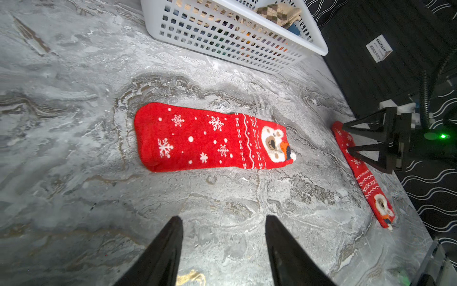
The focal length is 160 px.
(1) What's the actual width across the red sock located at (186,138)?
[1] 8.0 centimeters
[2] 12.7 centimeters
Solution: 1
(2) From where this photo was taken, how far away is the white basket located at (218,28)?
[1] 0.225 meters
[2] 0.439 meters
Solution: 1
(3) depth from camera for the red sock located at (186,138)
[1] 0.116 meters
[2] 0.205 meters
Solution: 2
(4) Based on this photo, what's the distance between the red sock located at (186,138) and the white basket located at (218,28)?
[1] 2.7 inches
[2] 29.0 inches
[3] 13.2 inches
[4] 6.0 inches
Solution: 4
